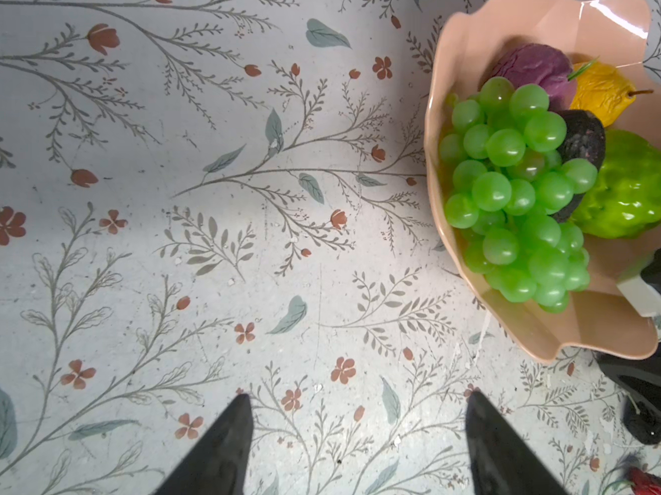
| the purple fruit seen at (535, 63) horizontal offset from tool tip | 11.9 cm right |
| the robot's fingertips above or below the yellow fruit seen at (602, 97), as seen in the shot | below |
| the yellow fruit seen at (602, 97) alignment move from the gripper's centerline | 17.3 cm right, 5.3 cm up |
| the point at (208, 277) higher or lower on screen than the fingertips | higher |
